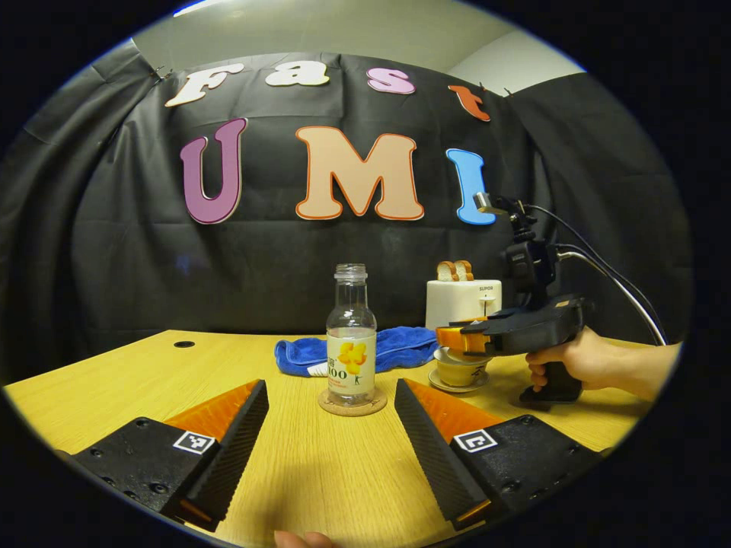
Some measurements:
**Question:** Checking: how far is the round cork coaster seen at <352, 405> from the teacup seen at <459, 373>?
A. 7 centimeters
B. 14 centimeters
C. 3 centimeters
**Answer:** B

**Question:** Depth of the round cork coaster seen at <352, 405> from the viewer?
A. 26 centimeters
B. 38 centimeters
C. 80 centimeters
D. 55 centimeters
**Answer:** A

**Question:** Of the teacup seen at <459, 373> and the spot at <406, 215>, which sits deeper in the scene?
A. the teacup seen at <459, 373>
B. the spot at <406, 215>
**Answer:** B

